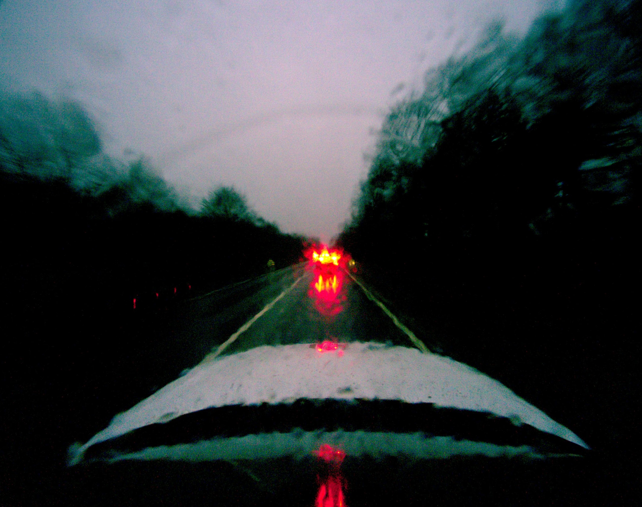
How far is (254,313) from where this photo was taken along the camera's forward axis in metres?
6.04

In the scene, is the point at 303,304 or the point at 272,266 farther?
the point at 272,266

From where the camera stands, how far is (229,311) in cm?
622

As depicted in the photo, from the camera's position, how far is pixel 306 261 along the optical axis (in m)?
21.4

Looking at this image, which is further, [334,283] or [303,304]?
[334,283]

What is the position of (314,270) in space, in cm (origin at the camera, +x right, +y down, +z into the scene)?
(-97, 158, 2137)

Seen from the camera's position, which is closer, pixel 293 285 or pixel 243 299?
pixel 243 299

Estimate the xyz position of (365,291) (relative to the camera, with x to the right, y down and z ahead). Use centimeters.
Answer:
(160, 158, 966)

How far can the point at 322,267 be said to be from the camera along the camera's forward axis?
21363 mm

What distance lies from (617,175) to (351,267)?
18.0 meters

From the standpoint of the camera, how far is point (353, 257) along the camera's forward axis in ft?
79.4

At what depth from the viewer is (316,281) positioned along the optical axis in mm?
21233

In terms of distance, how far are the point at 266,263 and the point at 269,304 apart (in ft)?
58.2

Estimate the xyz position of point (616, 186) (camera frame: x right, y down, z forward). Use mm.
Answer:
(10404, -2332, 8586)

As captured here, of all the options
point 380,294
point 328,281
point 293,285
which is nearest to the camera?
point 380,294

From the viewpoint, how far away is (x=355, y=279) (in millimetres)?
14133

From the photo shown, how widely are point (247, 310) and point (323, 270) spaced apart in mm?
15045

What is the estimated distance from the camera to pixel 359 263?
78.9 feet

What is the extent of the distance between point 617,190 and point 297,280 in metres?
13.9

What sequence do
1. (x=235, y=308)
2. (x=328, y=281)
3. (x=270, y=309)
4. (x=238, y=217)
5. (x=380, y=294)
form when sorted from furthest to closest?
(x=238, y=217)
(x=328, y=281)
(x=380, y=294)
(x=270, y=309)
(x=235, y=308)

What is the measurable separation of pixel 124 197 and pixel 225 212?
15.3 metres

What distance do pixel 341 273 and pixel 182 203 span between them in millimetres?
15380

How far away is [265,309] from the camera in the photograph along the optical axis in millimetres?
6660
